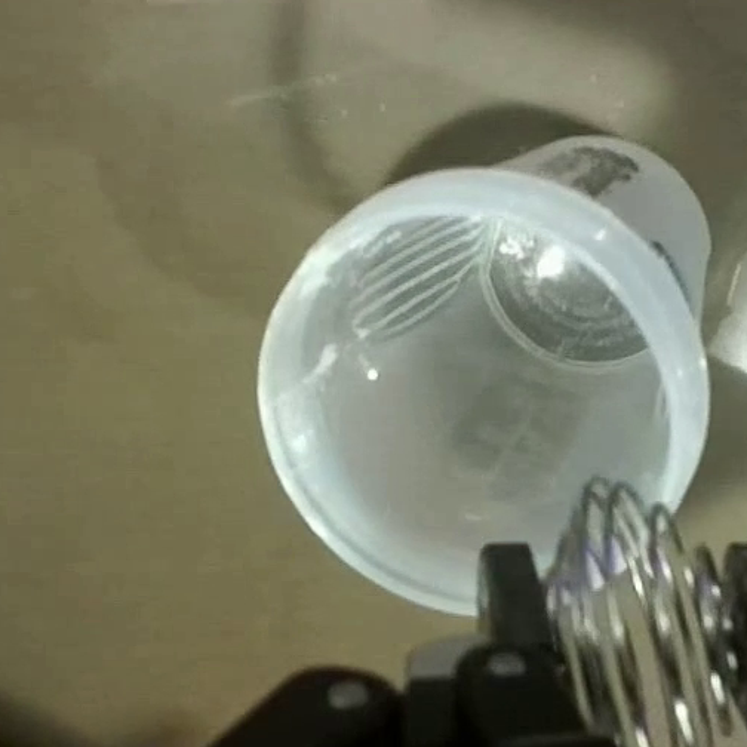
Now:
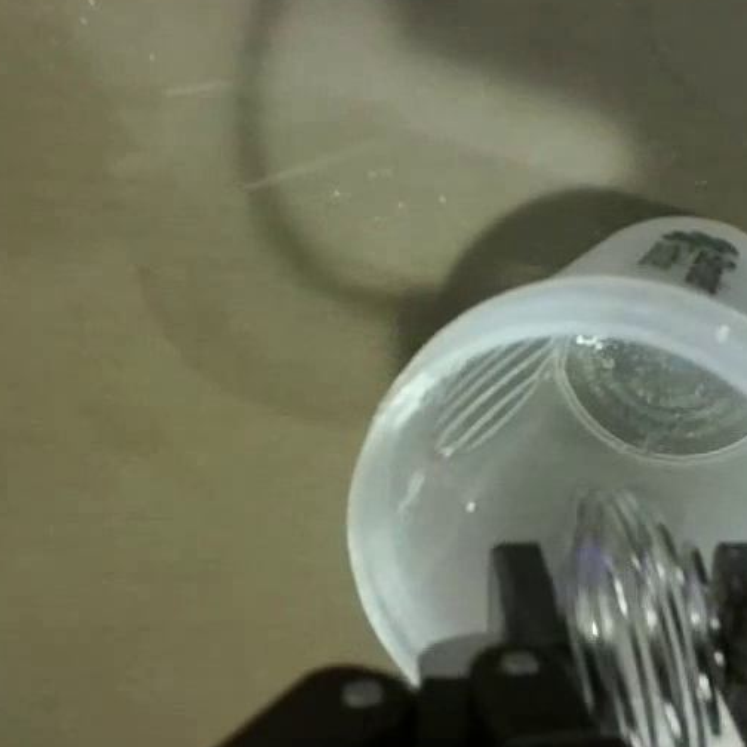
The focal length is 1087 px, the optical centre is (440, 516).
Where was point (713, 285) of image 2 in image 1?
[599, 191]
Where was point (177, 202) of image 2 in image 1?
[137, 97]
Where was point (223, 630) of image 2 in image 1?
[169, 514]
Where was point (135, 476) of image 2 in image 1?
[91, 362]
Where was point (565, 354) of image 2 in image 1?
[489, 260]
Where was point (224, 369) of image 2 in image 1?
[178, 262]
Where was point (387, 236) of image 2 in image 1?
[333, 140]
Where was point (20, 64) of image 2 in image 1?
out of view
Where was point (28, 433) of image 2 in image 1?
out of view
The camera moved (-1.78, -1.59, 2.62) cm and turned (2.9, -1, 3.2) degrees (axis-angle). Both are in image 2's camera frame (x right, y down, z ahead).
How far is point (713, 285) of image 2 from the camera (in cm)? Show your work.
Match in image 1: (599, 191)
Lens distortion: small
Corrected for the turn = (599, 191) rotated by (-2.9, 1, -3.2) degrees = (599, 241)
Parallax in x = 599 - 713 = -114 px
Pixels from centre = 599 - 440 = 159 px
Depth = (focal length × move right - pixels from centre × move ahead) / parallax = (1087 × (-1.78) - 159 × 2.62) / (-114) = (-1934.86 - 416.58) / (-114) = -2351.44 / (-114) = 20.6 cm
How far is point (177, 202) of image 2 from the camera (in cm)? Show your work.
Match in image 1: (137, 97)
Lens distortion: small
Corrected for the turn = (137, 97) rotated by (-2.9, 1, -3.2) degrees = (142, 177)
Parallax in x = 142 - 177 = -35 px
Pixels from centre = 142 - 440 = -298 px
Depth = (focal length × move right - pixels from centre × move ahead) / parallax = (1087 × (-1.78) - (-298) × 2.62) / (-35) = (-1934.86 - (-780.76)) / (-35) = -1154.1 / (-35) = 33.0 cm
